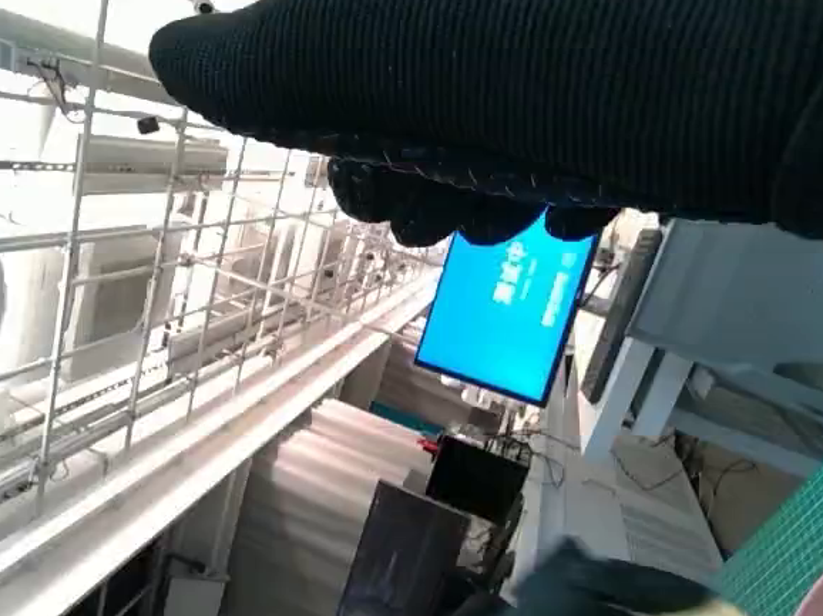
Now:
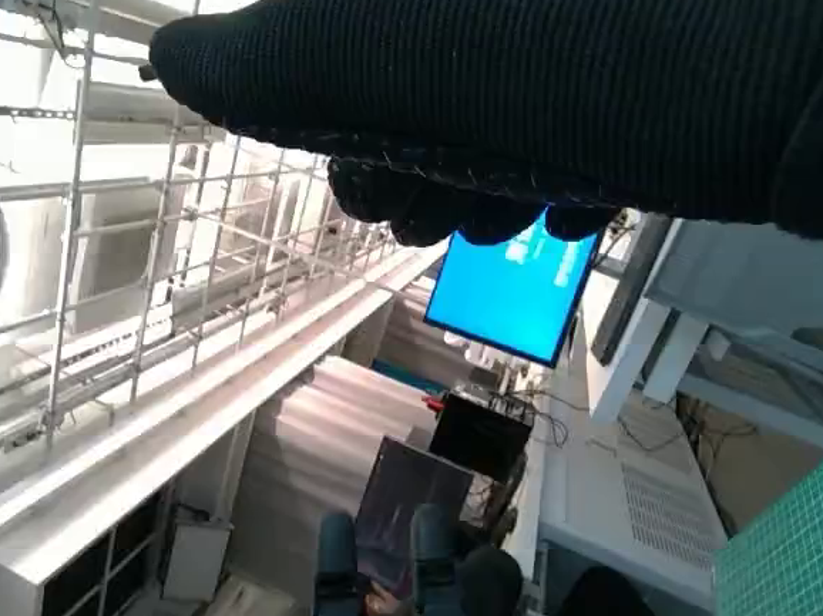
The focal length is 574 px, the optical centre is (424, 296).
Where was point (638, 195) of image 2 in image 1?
on the gripper
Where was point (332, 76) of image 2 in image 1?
on the gripper
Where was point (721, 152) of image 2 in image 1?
on the gripper
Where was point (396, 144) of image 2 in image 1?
on the gripper
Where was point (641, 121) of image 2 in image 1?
on the gripper
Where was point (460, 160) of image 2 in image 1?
on the gripper
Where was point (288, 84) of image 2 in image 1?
on the gripper
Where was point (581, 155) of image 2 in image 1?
on the gripper
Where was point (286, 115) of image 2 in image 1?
on the gripper
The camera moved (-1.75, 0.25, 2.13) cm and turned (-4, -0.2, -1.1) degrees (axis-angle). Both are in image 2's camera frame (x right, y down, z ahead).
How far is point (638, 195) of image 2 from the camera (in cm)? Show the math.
Match in image 1: it moves with the camera, so can't triangulate
Depth by eye ≈ 5.9 cm
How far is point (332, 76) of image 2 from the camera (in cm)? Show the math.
Match in image 1: it moves with the camera, so can't triangulate
Depth by eye ≈ 6.6 cm
